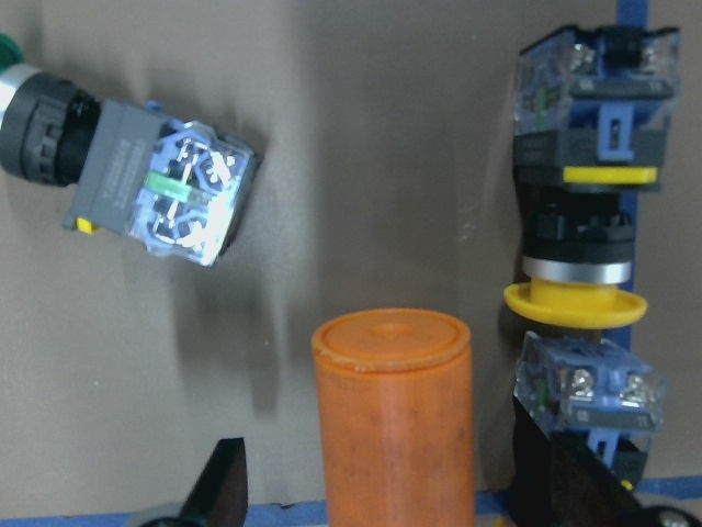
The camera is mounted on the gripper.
How much up or down, in tool terms, separates the jaws' aim from the orange cylinder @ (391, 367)? Reply in plain English.
Answer: About 0.036 meters up.
